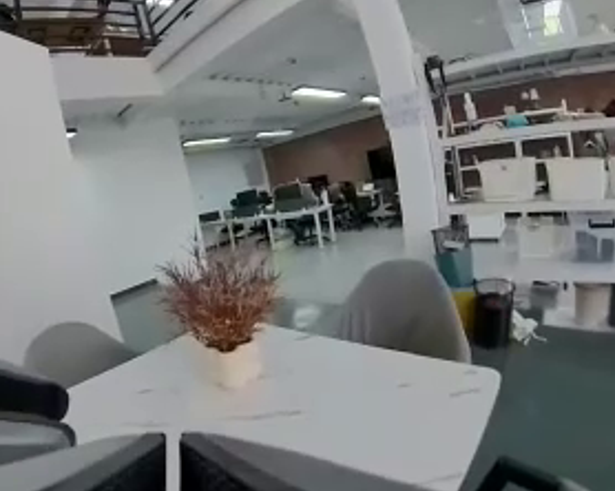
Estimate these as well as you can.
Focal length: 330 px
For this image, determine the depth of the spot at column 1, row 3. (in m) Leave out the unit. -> 2.26
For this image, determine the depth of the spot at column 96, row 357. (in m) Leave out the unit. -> 0.85
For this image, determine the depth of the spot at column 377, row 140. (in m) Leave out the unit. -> 6.30
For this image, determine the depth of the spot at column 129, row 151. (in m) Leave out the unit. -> 4.29
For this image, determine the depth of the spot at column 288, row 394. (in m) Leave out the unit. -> 0.54
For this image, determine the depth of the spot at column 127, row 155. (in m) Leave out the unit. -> 4.27
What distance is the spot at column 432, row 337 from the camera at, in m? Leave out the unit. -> 0.93
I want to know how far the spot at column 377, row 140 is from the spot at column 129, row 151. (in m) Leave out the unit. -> 4.28
